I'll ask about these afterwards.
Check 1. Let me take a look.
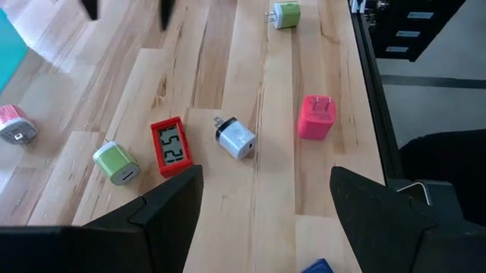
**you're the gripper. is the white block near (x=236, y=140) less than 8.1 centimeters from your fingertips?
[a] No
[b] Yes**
a

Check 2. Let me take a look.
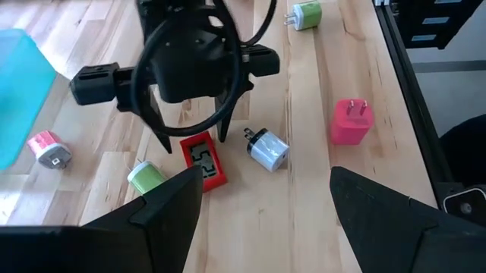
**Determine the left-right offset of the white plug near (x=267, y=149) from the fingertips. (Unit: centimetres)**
Right 1.3 centimeters.

